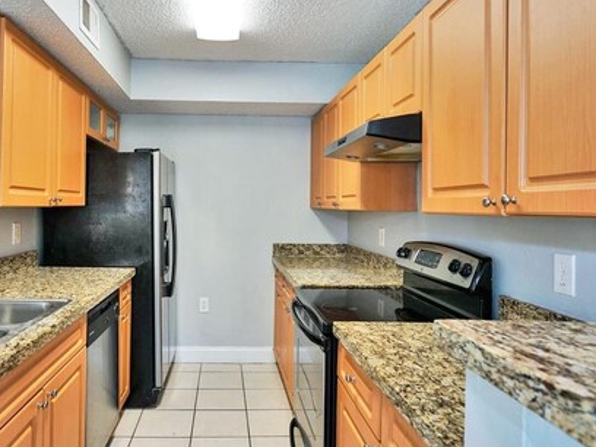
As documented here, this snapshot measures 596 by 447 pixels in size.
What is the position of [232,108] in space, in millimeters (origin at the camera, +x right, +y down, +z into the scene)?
(-539, -928, 3038)

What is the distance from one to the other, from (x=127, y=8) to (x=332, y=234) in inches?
91.6

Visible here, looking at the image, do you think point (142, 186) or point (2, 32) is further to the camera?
point (142, 186)

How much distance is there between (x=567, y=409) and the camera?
0.43 m

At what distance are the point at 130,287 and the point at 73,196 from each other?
69 cm

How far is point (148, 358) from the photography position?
2523 mm

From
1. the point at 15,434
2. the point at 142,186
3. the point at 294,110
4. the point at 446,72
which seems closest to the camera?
the point at 15,434

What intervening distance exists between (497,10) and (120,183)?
2168mm

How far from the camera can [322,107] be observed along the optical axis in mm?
3027

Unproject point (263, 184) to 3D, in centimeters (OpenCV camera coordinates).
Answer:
(-32, -35, 337)

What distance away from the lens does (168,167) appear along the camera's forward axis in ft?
9.05

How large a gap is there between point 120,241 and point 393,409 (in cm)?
198

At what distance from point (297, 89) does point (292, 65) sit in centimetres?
19

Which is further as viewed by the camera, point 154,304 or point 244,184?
point 244,184

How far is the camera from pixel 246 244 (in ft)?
11.1

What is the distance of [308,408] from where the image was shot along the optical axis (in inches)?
74.0

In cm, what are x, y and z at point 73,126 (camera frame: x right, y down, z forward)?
(-136, -59, 214)

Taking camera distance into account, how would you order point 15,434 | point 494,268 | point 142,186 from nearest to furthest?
point 15,434 < point 494,268 < point 142,186

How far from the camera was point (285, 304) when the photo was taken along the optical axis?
2.79 m

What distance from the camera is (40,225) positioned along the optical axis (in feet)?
7.90

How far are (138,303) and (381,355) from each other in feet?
5.94

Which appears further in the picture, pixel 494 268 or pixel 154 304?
pixel 154 304

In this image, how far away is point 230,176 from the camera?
3309 mm
